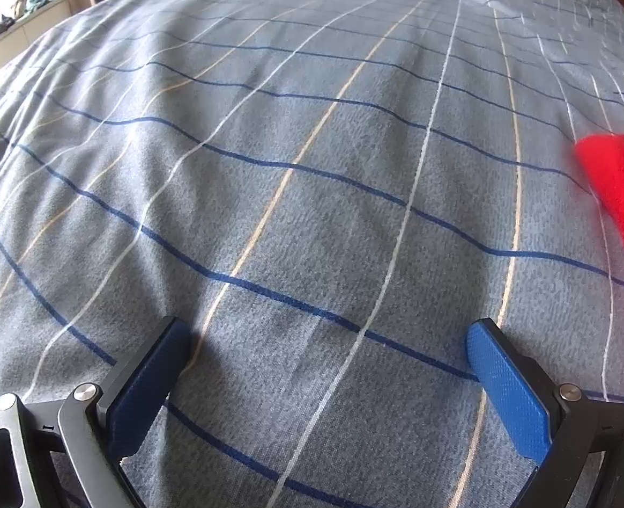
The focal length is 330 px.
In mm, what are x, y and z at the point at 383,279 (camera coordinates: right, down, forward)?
(22, 8, 101)

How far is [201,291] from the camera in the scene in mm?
99

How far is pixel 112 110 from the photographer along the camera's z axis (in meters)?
0.170

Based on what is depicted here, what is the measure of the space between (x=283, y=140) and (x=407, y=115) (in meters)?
0.062

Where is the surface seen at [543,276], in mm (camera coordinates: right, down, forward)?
(82, 10, 97)

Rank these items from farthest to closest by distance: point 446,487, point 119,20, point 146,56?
1. point 119,20
2. point 146,56
3. point 446,487

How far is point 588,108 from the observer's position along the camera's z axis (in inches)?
6.60

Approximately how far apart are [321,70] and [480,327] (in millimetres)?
164

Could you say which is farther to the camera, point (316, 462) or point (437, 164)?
point (437, 164)

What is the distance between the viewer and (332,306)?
96 mm

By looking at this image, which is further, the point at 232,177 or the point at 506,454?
the point at 232,177

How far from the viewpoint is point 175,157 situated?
0.136m

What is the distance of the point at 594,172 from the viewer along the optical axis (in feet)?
0.395

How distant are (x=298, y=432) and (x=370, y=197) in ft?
0.272

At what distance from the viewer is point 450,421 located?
2.95 inches

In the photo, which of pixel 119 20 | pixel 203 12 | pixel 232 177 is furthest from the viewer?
pixel 119 20

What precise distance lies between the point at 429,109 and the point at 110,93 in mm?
211

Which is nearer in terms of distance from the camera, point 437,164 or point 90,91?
point 437,164

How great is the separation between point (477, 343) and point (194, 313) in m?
0.083

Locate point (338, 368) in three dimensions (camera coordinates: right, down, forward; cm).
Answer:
(0.7, 3.1, 8.6)

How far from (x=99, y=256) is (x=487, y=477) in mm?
146

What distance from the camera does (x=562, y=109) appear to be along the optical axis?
16.2 centimetres

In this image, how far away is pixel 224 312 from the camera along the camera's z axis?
9.5 cm
